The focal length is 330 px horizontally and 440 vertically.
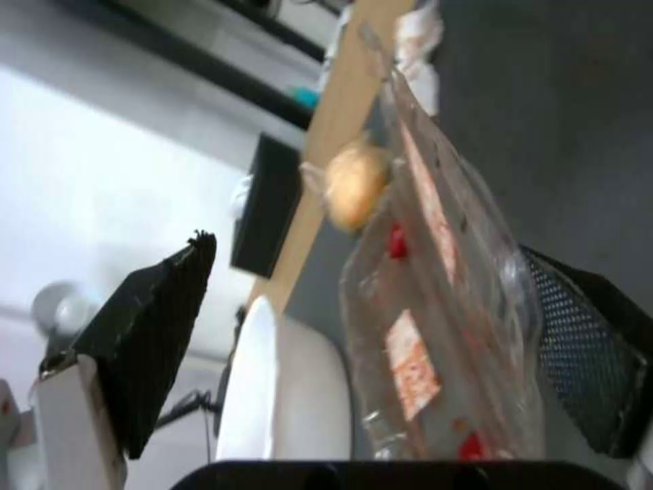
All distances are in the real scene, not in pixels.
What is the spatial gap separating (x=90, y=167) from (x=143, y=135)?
131 millimetres

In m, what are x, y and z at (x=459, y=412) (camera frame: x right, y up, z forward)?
(0.087, -0.083, 0.215)

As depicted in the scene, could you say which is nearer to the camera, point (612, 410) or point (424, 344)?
point (612, 410)

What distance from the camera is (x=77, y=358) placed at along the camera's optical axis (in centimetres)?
7.3

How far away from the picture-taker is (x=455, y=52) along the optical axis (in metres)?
0.30

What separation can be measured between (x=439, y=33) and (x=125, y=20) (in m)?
0.66

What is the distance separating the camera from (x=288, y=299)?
1.959 ft

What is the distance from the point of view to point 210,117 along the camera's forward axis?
32.89 inches

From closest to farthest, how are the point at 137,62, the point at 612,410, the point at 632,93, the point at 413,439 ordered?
the point at 612,410, the point at 632,93, the point at 413,439, the point at 137,62

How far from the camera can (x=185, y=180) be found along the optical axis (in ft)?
2.43

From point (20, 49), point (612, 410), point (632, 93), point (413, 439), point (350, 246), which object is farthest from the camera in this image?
point (20, 49)

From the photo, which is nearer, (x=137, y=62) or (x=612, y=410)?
(x=612, y=410)

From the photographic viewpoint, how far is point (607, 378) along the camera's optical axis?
0.07 m

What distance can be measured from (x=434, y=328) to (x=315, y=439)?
0.13 m

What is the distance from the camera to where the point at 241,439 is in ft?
1.45

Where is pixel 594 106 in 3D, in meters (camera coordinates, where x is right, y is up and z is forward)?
(0.146, 0.056, 0.178)

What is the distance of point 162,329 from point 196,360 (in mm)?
1068

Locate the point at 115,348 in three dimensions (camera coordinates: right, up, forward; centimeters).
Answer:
(-4.8, -1.8, 7.5)

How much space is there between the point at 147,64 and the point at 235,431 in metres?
0.71

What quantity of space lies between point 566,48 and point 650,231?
9.9 cm

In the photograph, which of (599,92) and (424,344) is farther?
(424,344)

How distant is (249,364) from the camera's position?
449 mm

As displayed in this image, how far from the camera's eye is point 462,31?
0.29 m
